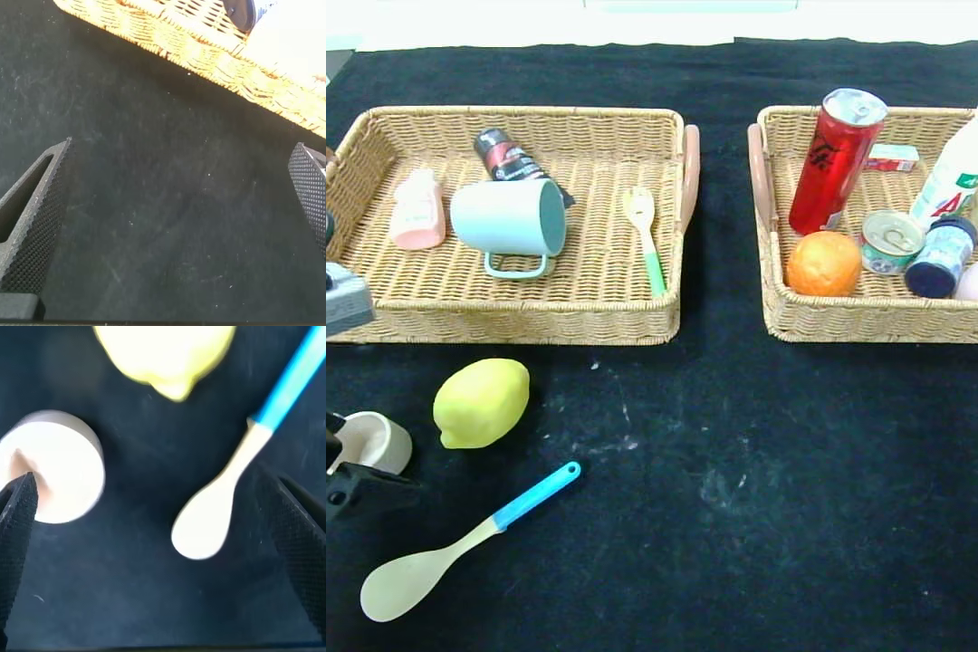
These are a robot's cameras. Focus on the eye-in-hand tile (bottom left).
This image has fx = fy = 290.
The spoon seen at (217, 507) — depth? around 0.215 m
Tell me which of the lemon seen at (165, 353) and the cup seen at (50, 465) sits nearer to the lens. the lemon
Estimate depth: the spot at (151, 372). around 0.125 m
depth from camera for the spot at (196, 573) around 0.243 m
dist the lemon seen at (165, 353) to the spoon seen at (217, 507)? around 0.123 m
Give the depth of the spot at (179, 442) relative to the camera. around 0.192 m
